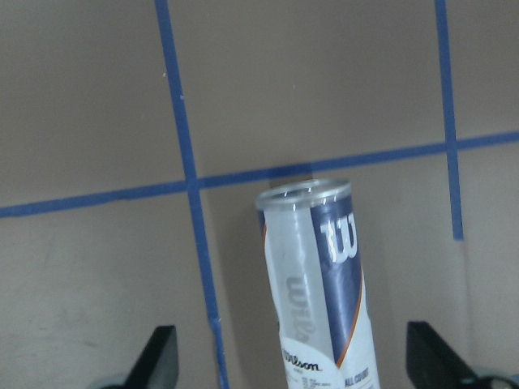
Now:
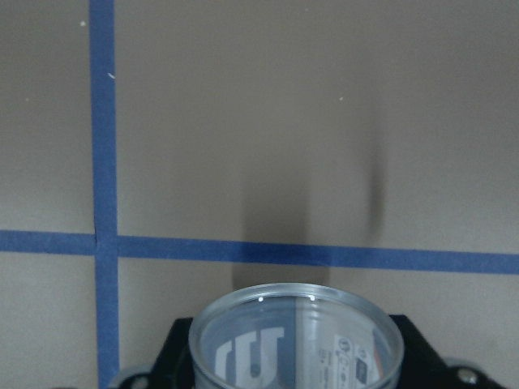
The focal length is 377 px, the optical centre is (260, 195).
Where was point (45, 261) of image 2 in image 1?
[162, 199]
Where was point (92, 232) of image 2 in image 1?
[183, 179]
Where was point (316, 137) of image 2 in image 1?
[289, 109]
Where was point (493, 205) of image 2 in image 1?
[385, 127]
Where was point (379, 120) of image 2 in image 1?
[318, 94]
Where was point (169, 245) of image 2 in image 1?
[225, 179]
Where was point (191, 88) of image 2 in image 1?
[222, 96]
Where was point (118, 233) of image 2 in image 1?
[197, 177]
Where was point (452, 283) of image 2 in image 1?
[374, 172]
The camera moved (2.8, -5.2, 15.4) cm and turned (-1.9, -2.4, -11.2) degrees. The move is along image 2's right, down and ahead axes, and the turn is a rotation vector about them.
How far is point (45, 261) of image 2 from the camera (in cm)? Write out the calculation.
Match in image 1: (162, 199)
Lens distortion: small
With the camera's turn undone = (162, 199) rotated by (1.9, 2.4, 11.2) degrees = (181, 169)
Shift in x = 181 − 45 = 136 px
Pixels from centre = 181 − 260 = -79 px
Depth = (focal length × move right − pixels from centre × move ahead) / shift = (377 × 2.8 − (-79) × 15.4) / 136 = (1055.6 − (-1216.6)) / 136 = 2272.2 / 136 = 16.7 cm
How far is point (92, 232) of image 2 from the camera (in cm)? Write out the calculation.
Match in image 1: (183, 179)
Lens distortion: small
With the camera's turn undone = (183, 179) rotated by (1.9, 2.4, 11.2) degrees = (205, 154)
Shift in x = 205 − 92 = 113 px
Pixels from centre = 205 − 260 = -55 px
Depth = (focal length × move right − pixels from centre × move ahead) / shift = (377 × 2.8 − (-55) × 15.4) / 113 = (1055.6 − (-847)) / 113 = 1902.6 / 113 = 16.8 cm
